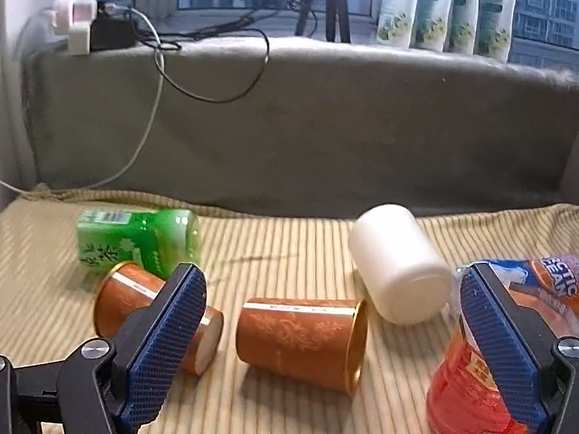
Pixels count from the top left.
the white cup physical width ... 0.063 m
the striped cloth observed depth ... 0.204 m
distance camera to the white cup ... 0.285 m
